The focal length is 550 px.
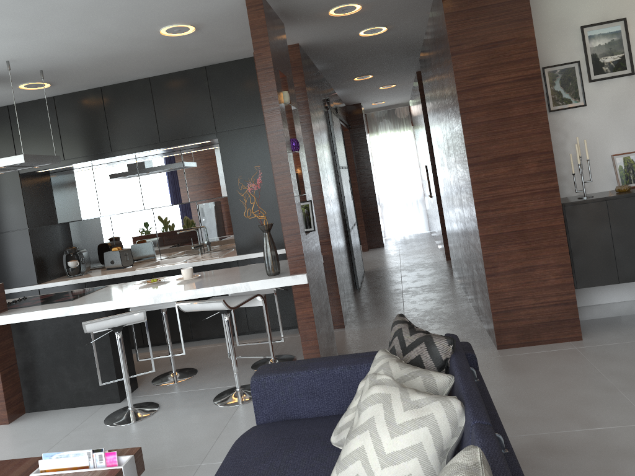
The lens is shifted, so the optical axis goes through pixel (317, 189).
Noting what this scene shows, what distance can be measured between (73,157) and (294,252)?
2951 millimetres

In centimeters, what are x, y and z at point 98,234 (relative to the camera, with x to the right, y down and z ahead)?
(-241, 50, 602)

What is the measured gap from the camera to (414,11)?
442 cm

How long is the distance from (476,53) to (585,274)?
64.7 inches

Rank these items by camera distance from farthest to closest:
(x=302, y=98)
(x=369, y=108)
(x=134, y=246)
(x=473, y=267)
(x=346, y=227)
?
(x=369, y=108), (x=346, y=227), (x=134, y=246), (x=302, y=98), (x=473, y=267)

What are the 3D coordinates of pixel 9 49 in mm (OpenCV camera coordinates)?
(-2102, -955, 3740)

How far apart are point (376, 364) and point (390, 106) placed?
8861 millimetres

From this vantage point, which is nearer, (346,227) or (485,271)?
(485,271)

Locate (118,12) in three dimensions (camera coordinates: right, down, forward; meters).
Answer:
(-1.23, -1.09, 3.39)

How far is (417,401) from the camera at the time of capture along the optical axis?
66.2 inches

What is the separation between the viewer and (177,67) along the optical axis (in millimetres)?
4999

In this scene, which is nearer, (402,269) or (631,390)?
(631,390)

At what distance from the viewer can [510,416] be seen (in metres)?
2.76

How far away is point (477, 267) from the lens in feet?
13.4

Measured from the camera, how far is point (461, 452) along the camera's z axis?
1.20 meters

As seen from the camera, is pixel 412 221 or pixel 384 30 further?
pixel 412 221

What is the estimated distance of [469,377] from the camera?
1.81m

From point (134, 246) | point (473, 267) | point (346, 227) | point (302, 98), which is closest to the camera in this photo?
point (473, 267)

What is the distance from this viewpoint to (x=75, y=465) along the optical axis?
2202 millimetres

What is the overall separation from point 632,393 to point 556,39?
2.45 meters

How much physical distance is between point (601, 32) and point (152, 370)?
4017mm

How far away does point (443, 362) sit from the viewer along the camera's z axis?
2.03 meters

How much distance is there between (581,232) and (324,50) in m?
2.83
